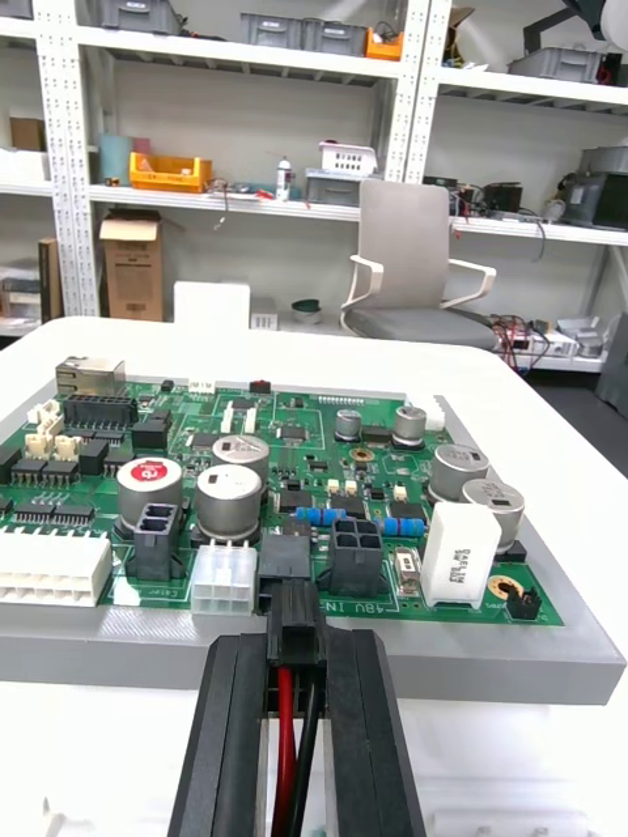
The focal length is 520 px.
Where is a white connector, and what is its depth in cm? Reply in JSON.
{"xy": [26, 568], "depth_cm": 11.9}
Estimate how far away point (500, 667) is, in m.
0.12
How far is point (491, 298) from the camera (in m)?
2.97
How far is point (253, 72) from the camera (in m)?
2.42
